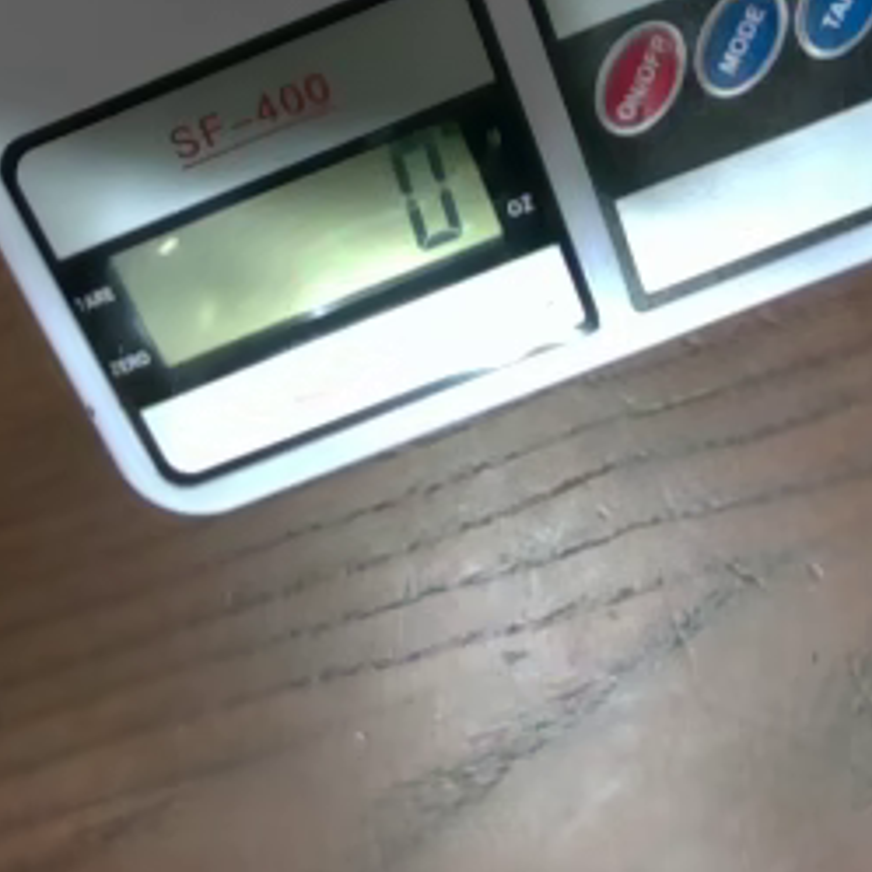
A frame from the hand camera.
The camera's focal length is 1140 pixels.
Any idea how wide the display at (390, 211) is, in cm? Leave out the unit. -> 1.8
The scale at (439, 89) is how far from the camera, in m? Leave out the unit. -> 0.152
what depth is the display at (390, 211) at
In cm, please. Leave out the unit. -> 15.7
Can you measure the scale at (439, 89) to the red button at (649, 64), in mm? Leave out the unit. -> 28
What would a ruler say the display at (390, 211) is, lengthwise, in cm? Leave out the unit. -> 5.1
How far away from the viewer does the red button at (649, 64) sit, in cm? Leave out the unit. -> 15.3
